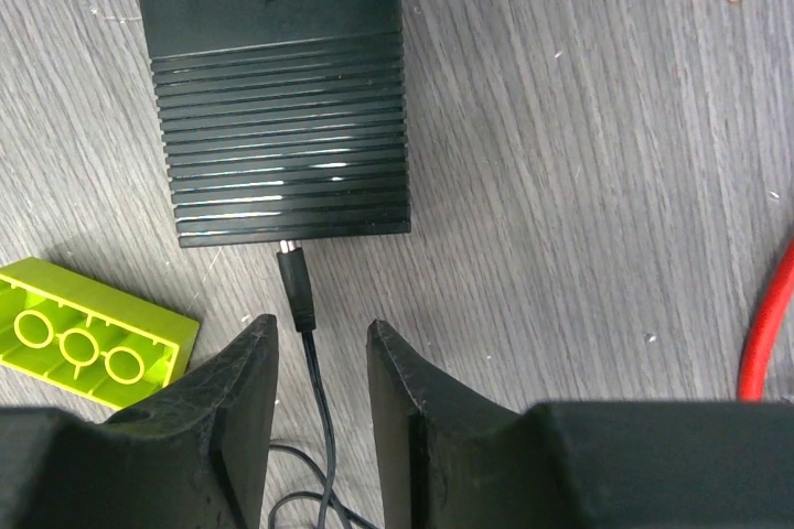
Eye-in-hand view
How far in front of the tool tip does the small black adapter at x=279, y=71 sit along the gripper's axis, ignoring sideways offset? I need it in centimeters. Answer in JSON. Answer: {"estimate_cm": 3.2}
